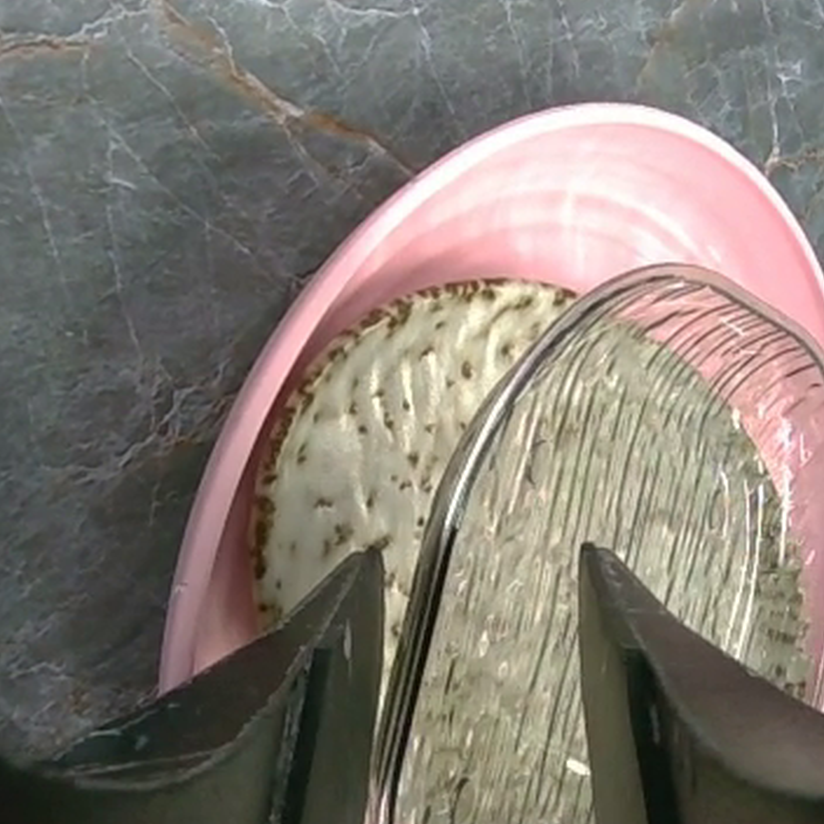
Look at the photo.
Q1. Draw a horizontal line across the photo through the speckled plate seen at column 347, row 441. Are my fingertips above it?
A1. No

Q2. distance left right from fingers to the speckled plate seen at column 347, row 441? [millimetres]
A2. Left 22 millimeters

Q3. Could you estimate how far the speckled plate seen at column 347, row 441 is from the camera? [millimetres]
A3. About 152 millimeters

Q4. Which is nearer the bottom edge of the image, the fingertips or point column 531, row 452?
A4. The fingertips

